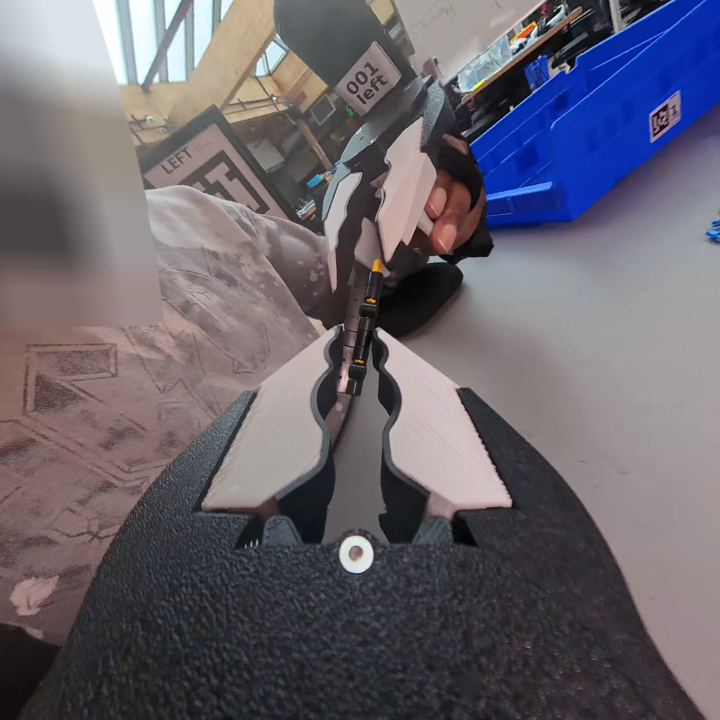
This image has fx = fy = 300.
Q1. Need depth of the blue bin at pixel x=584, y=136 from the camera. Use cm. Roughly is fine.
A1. 30cm

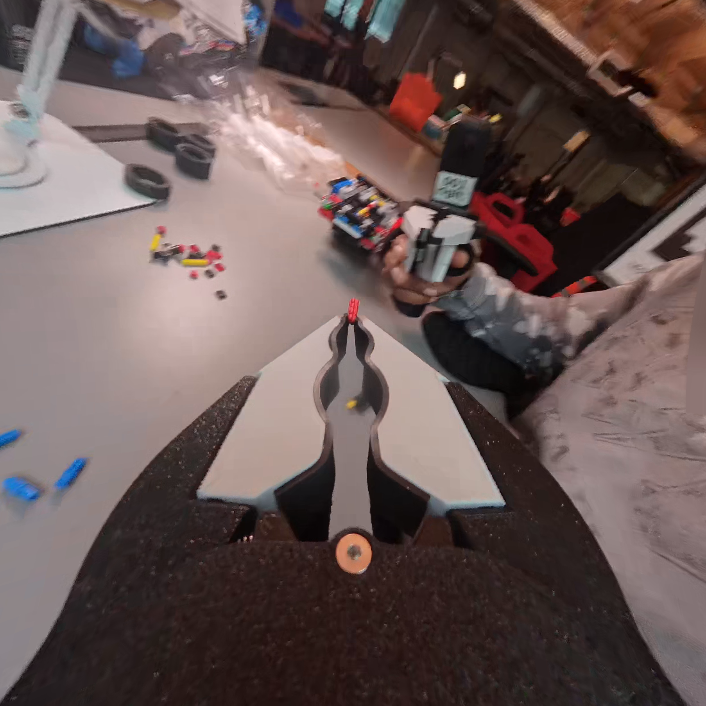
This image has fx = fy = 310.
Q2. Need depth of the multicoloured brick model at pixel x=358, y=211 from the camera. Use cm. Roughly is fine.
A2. 43cm

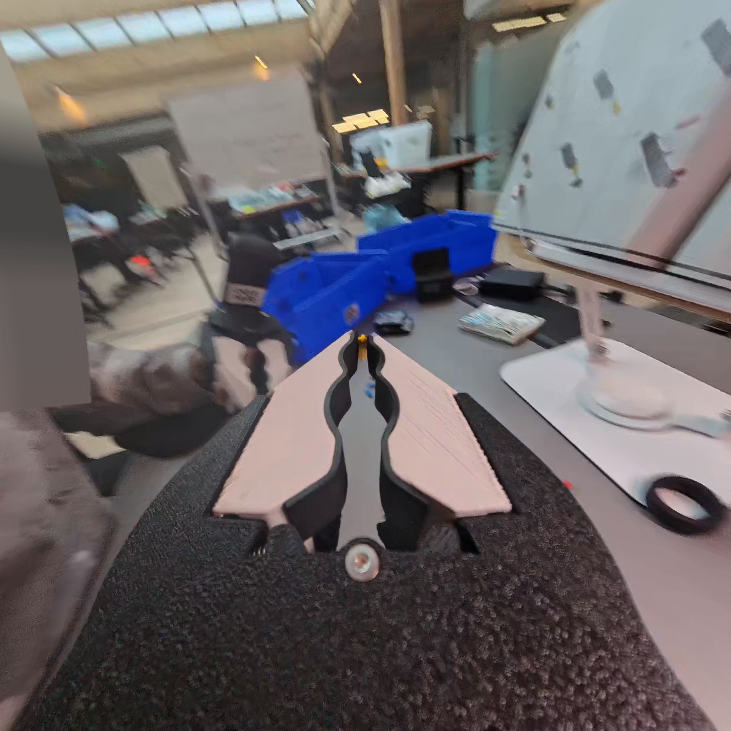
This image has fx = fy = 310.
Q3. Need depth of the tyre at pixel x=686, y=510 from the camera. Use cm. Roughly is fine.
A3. 23cm

